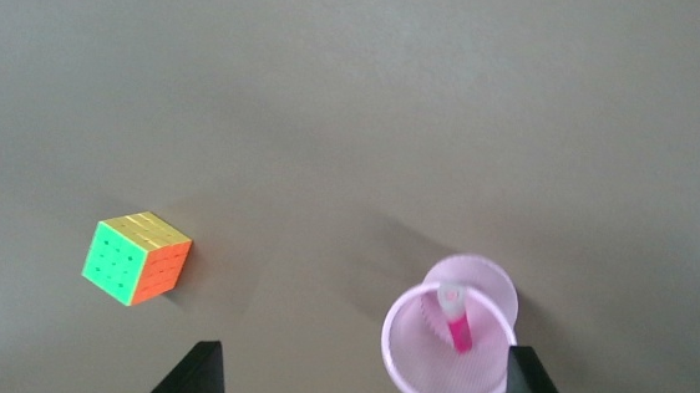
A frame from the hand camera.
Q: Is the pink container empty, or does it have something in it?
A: It has something in it
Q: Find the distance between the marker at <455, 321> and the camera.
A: About 32.3cm
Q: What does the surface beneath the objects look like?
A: Plain, smooth and grey
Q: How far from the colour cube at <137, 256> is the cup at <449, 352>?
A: About 28.7cm
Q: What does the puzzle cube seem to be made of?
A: Plastic
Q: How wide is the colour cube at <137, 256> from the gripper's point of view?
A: About 8.7cm
